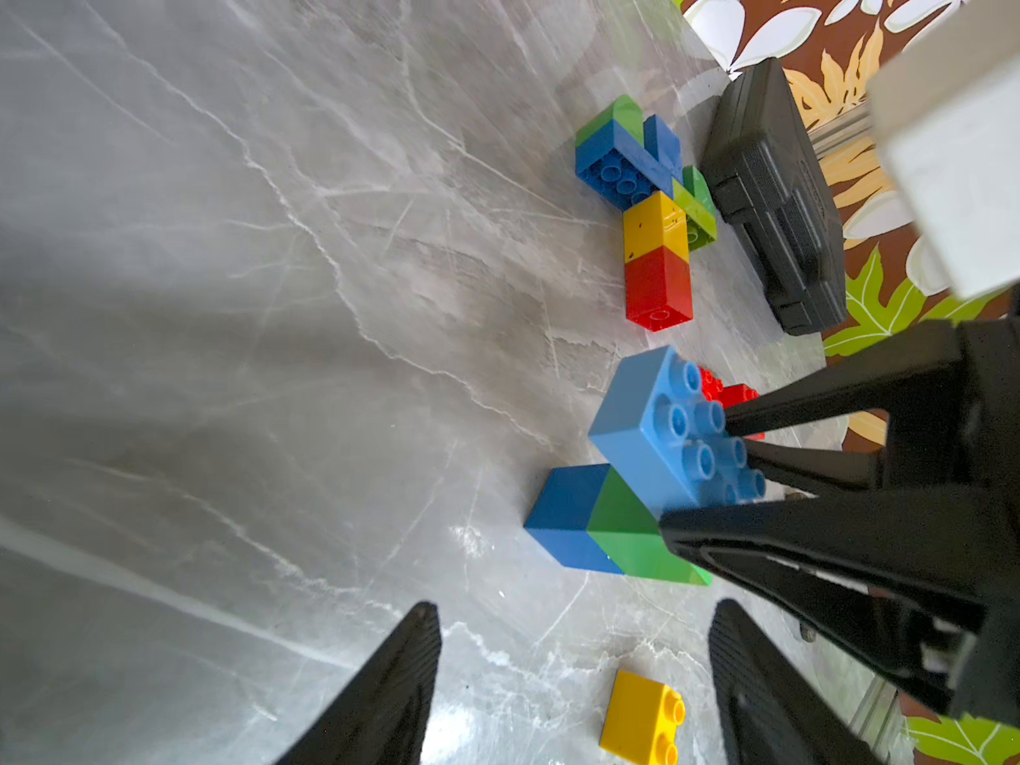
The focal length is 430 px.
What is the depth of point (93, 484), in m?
0.106
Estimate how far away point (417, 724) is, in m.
0.083
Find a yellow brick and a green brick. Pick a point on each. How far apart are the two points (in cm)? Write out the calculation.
Yellow brick: at (644, 706), depth ≈ 20.3 cm
Green brick: at (623, 527), depth ≈ 15.9 cm
Offset in the image plane ≈ 9.4 cm
Depth offset = 20.3 - 15.9 = 4.4 cm
Distance = √(offset in the image plane² + depth offset²) = √(9.4² + 4.4²) = 10.4 cm
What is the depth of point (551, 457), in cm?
21.6
